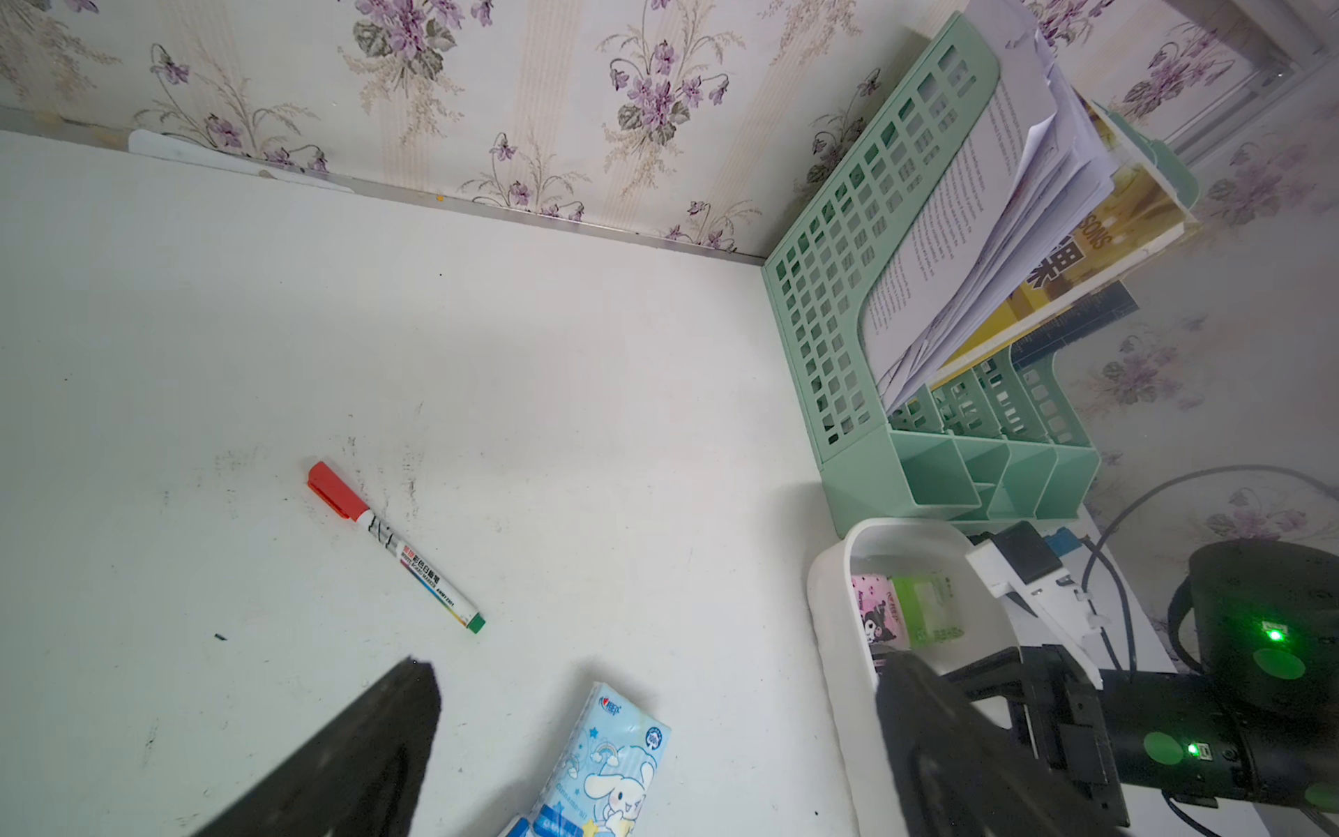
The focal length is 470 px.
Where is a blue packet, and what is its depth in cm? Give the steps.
Position in the image: (607, 768)
Edges: (562, 755), (645, 796)
Span in the image = √((645 − 562)² + (796 − 755)²) = 93 px
Actual span ≈ 5.3 cm
Distance from the camera = focal length × actual span ÷ span in the image = 470 × 5.3 ÷ 93 = 26.8 cm
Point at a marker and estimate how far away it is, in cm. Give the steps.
Position in the image: (328, 486)
Edges: (311, 469), (479, 629)
Span in the image = √((479 − 311)² + (629 − 469)²) = 232 px
Actual span ≈ 14.2 cm
Distance from the camera = focal length × actual span ÷ span in the image = 470 × 14.2 ÷ 232 = 28.8 cm
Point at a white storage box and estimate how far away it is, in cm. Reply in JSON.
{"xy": [890, 547], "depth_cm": 41.9}
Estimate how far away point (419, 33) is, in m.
0.367
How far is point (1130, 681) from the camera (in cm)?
27.9
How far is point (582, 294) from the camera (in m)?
0.460
